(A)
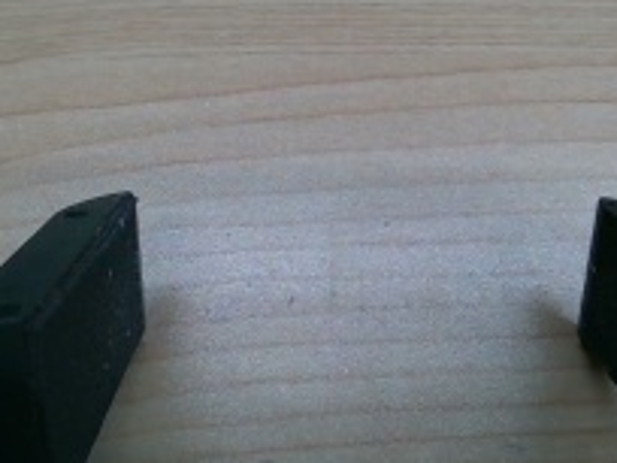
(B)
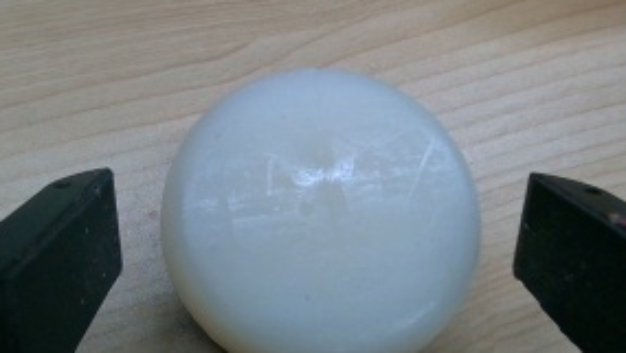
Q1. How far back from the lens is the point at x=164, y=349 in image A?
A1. Its depth is about 0.103 m.

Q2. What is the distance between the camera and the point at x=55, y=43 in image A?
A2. Its depth is about 0.130 m.

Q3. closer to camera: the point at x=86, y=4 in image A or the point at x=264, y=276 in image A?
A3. The point at x=264, y=276 in image A, it seems.

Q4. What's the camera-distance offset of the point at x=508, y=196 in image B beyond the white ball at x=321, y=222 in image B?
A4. That's about 0.050 m.

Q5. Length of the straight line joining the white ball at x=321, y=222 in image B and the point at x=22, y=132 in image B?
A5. Roughly 0.097 m in a straight line.

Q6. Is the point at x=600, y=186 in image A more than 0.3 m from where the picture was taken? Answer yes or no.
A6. no

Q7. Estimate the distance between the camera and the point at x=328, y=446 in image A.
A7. It's about 0.097 m away.

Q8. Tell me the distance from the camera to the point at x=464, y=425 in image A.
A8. It's 0.099 m away.

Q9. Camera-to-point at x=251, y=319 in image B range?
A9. Around 0.085 m.

